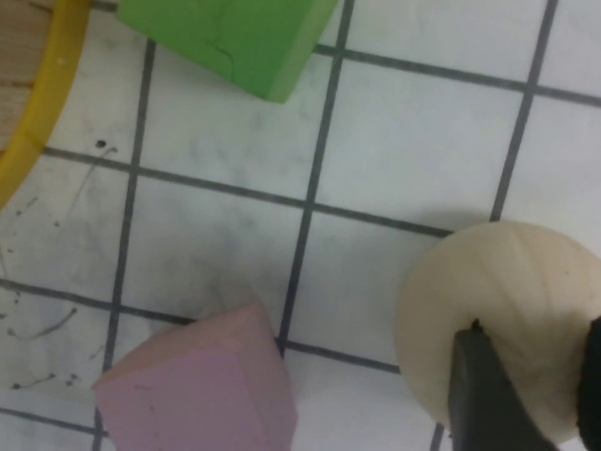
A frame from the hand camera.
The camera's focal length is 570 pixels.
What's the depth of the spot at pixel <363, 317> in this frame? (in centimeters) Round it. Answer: It's roughly 16cm from the lens.
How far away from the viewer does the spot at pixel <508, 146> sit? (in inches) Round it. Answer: The depth is 6in.
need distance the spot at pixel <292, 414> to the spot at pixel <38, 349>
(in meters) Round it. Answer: My estimate is 0.08m.
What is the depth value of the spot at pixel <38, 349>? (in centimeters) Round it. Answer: Approximately 17cm.
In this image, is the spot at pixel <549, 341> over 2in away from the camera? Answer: yep
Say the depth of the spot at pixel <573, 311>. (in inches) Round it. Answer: It's 5in away.
